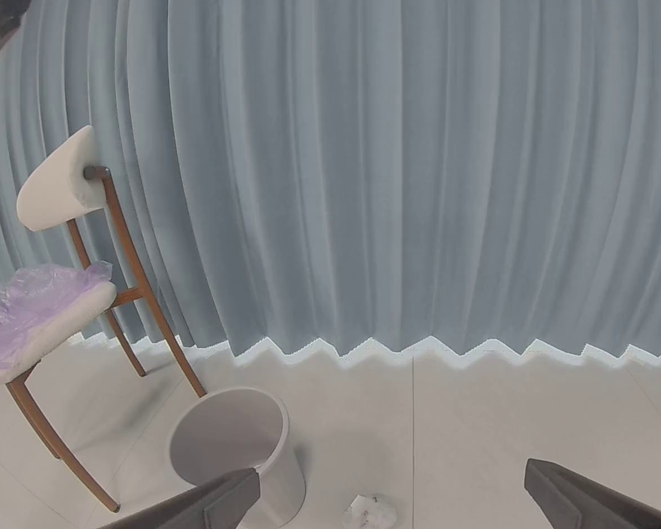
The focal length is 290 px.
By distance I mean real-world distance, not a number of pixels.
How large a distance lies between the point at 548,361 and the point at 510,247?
397 millimetres

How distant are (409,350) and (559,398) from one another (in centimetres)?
47.6

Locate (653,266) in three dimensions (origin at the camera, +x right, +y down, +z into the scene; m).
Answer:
(0.915, -0.057, 0.527)

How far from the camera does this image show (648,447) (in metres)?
0.34

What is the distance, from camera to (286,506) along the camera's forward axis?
41.5 cm

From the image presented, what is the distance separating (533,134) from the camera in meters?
0.57

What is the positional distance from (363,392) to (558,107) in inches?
34.43

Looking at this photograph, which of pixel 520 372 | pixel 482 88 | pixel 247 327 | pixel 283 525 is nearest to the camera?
pixel 283 525

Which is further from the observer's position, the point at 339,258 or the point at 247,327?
the point at 247,327

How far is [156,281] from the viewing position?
102.3 centimetres

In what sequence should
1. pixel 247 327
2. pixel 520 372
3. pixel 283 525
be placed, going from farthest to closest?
pixel 247 327
pixel 520 372
pixel 283 525

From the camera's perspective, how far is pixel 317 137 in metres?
0.67

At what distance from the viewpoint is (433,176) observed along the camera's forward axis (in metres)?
0.69

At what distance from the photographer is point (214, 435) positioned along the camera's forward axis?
1.653ft

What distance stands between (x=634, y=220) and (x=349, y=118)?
2.588 ft

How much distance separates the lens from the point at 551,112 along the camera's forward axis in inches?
21.00

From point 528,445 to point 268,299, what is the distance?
2.806ft

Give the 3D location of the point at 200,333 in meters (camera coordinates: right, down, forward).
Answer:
(-0.498, 0.238, 1.060)

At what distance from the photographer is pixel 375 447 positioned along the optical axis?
56.5 cm

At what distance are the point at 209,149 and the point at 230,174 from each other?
0.09 metres

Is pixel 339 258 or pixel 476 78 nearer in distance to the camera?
pixel 476 78

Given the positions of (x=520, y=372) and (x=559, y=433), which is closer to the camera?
(x=559, y=433)

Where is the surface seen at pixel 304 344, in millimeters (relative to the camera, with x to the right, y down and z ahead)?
(-92, 265, 968)
